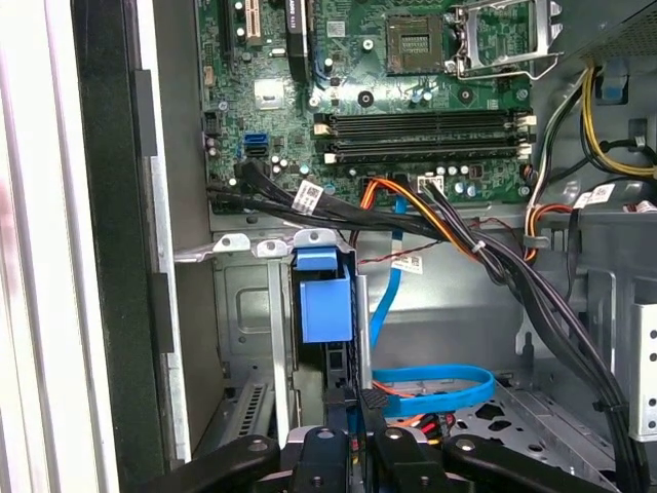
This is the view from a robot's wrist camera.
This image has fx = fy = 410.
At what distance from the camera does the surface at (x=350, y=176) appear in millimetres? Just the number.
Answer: 303
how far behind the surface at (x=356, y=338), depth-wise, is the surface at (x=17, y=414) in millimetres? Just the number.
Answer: 149
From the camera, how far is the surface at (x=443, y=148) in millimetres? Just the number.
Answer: 297
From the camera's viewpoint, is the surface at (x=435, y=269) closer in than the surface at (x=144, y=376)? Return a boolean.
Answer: false
